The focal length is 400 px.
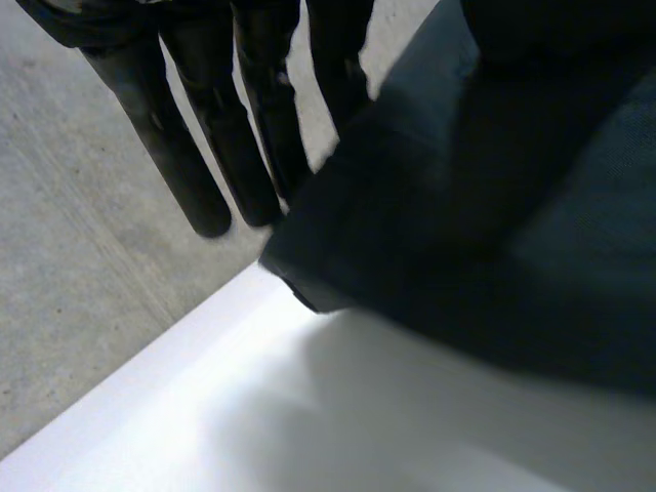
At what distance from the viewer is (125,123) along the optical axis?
469 millimetres

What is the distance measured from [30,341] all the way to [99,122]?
0.808 ft

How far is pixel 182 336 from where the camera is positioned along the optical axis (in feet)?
1.288

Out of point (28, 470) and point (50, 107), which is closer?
point (28, 470)

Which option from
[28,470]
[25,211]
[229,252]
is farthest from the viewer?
[229,252]

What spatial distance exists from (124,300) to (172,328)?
62 millimetres

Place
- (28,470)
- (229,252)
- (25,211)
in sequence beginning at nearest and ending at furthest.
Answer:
1. (28,470)
2. (25,211)
3. (229,252)

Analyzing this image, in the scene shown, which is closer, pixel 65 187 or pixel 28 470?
pixel 28 470

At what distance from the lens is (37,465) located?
30.4cm

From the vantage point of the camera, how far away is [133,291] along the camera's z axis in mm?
459

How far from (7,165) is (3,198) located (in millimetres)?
34

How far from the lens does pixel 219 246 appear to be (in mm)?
522

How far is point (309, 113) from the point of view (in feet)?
2.047

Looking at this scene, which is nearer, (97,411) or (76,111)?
(97,411)

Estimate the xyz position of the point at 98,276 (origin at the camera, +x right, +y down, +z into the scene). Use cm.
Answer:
(-25.3, 3.0, 44.0)

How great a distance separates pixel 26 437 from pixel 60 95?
1.161 ft

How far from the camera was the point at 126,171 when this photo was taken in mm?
465

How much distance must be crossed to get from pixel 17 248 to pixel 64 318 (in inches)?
3.26

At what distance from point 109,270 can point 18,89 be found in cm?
20.5

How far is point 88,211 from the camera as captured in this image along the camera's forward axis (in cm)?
43.9

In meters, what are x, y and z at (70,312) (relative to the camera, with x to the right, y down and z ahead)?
(-0.273, 0.066, 0.421)

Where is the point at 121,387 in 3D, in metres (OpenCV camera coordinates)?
(-0.187, 0.125, 0.359)

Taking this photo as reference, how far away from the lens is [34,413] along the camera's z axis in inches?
15.61
